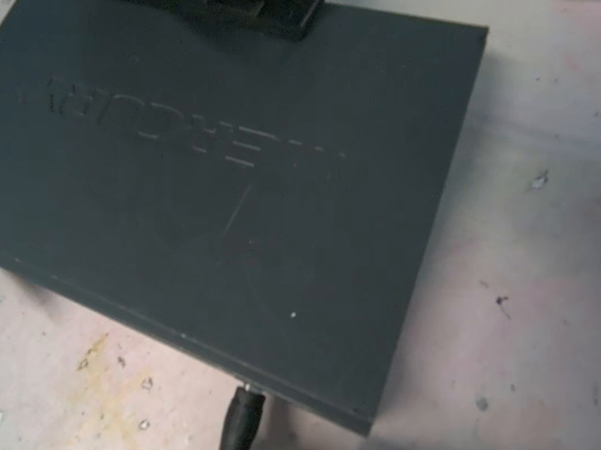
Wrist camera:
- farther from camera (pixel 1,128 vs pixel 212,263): pixel 1,128
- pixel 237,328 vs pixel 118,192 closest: pixel 237,328
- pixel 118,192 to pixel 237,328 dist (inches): 2.2
